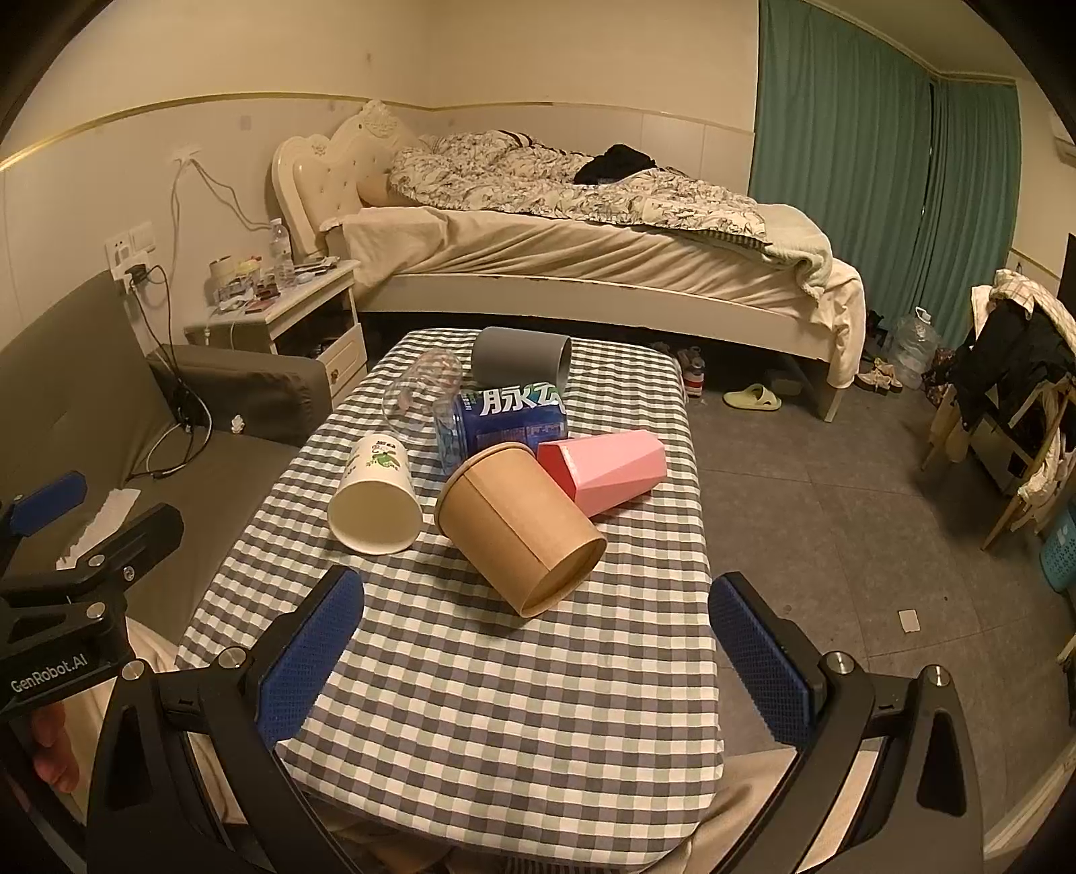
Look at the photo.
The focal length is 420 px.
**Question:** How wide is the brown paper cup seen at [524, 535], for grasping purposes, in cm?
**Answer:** roughly 7 cm

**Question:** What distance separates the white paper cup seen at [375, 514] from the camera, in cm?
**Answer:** roughly 28 cm

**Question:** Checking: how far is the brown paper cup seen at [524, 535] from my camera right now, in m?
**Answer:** roughly 0.23 m

